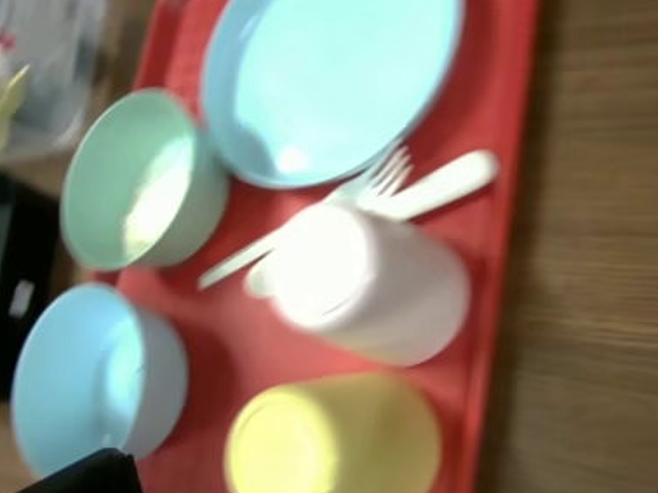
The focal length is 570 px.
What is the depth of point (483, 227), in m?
0.295
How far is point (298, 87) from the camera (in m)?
0.370
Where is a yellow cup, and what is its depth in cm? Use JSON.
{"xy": [333, 439], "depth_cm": 21.6}
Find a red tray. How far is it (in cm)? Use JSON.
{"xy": [249, 354], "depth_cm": 34.4}
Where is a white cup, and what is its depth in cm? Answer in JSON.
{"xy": [368, 281], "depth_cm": 22.4}
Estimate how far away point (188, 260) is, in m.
0.381
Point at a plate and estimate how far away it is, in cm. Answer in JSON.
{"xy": [333, 44], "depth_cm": 36.5}
